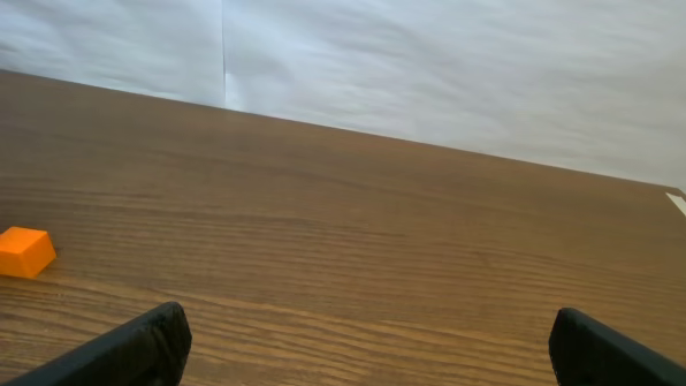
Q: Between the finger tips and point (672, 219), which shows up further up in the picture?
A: In the picture, point (672, 219) appears further up.
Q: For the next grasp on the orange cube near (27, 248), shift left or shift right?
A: To grasp the orange cube near (27, 248), the jaws have to slide left.
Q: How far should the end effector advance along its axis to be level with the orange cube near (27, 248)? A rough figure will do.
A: Counting only the direction the gripper points, the orange cube near (27, 248) is ahead of the jaw tips by 13cm.
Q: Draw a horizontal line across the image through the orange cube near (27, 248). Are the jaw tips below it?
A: Yes.
